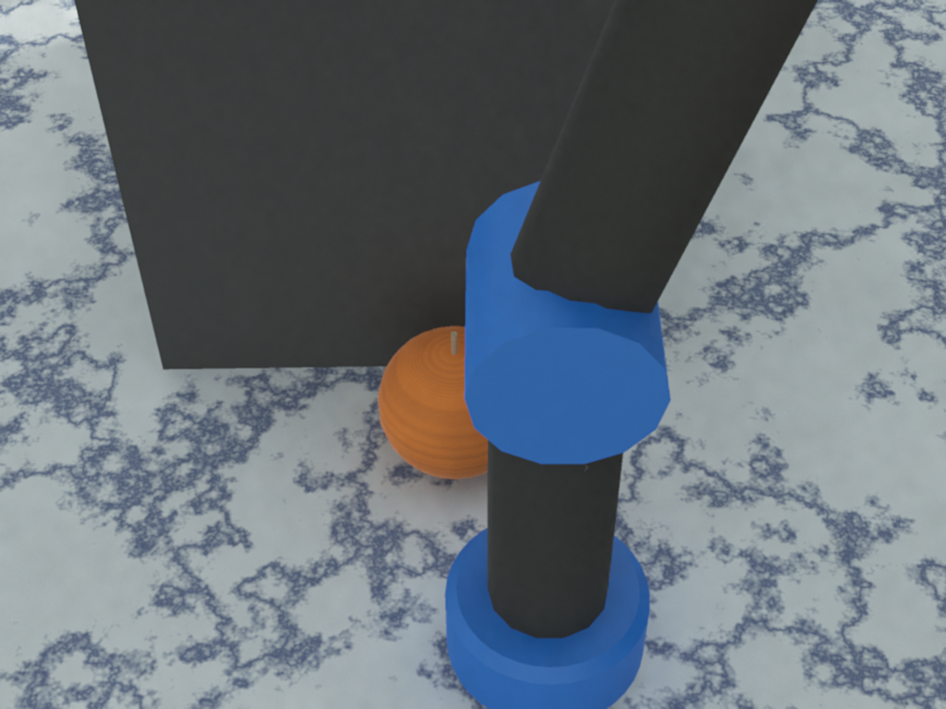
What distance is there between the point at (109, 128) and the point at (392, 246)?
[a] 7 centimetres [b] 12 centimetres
b

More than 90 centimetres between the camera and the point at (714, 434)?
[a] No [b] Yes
a

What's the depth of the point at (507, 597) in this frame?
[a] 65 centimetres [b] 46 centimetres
b

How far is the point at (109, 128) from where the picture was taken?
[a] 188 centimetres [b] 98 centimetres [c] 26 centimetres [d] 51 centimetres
d

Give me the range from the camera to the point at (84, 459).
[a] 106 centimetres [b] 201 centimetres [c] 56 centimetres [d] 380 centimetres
c

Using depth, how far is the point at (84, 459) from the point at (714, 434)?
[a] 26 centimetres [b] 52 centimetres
a

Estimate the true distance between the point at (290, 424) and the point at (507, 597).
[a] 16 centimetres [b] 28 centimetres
a

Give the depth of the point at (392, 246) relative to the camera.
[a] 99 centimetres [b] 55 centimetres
b

